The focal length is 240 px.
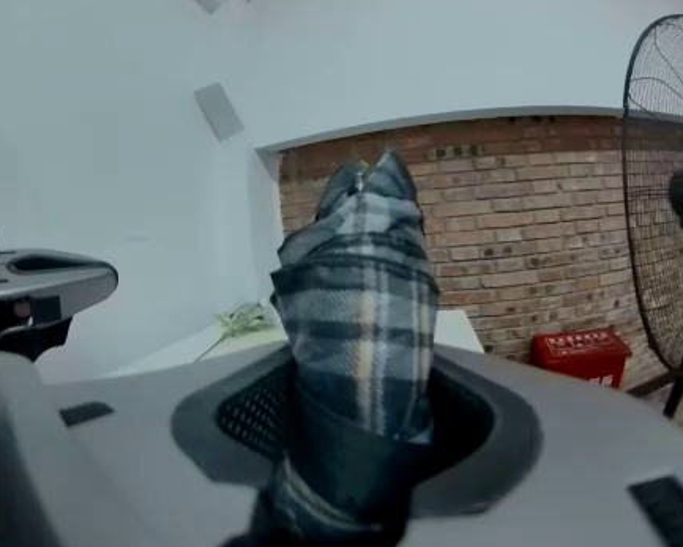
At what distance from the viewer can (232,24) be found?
0.677 metres

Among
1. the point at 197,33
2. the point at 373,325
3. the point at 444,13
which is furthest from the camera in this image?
the point at 197,33

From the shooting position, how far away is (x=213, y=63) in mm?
731

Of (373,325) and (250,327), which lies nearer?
(373,325)

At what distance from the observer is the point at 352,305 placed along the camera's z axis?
76 millimetres

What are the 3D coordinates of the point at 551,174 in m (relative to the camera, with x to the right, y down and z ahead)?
(0.841, -0.358, 0.696)

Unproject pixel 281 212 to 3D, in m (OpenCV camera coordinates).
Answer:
(-0.283, -0.282, 1.070)

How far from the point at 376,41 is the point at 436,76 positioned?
0.288 m

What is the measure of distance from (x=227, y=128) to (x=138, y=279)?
2.216 ft

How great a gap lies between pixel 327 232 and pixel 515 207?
99.6 cm

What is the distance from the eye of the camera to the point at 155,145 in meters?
0.602

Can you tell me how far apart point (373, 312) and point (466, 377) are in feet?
0.129

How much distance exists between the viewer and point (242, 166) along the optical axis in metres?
0.859

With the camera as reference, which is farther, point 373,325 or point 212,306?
point 212,306

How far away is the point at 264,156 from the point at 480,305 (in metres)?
1.120

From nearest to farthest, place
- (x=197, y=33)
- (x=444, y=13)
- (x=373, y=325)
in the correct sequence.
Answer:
(x=373, y=325)
(x=444, y=13)
(x=197, y=33)

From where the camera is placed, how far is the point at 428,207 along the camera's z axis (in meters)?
0.876

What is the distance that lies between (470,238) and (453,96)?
53.7cm

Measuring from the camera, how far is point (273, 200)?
103.7cm

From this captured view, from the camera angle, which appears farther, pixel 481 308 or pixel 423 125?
pixel 481 308

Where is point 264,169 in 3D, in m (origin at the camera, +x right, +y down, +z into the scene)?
(-0.350, -0.451, 0.961)

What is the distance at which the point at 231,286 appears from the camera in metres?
0.970

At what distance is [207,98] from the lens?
0.702 metres
